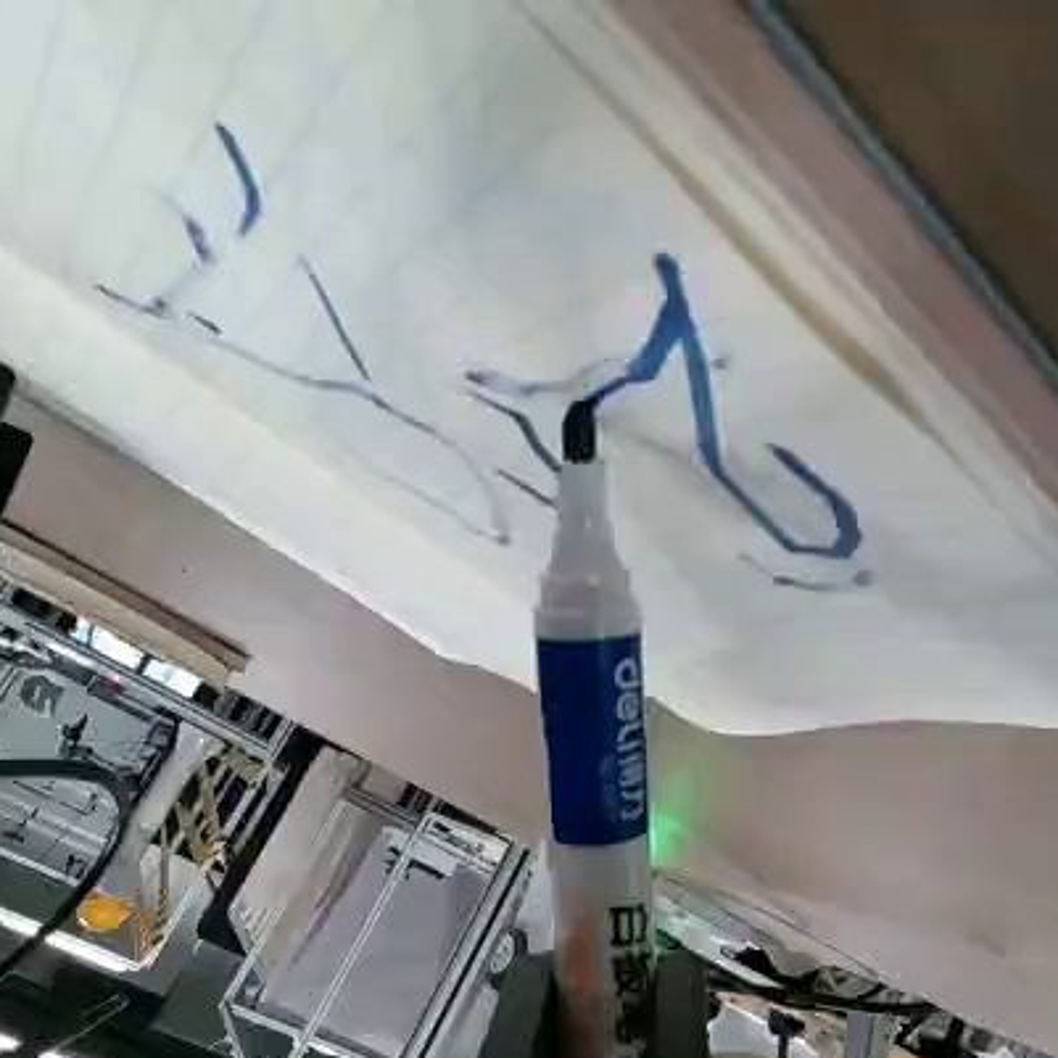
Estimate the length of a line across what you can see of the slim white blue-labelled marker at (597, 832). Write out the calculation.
Real size ≈ 1.2 cm
Edge pixels: (552, 835), (647, 830)
Size in pixels = √((647 − 552)² + (835 − 830)²) = 95 px
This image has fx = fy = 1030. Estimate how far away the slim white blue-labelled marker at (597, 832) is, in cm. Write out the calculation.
Depth = focal length × real size / size in pixels = 1030 × 1.2 / 95 = 13.0 cm
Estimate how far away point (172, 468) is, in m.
0.273
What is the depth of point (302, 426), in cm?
18.4
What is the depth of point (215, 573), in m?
0.473
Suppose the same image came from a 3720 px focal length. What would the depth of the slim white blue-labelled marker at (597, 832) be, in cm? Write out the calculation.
Depth = focal length × real size / size in pixels = 3720 × 1.2 / 95 = 47.0 cm
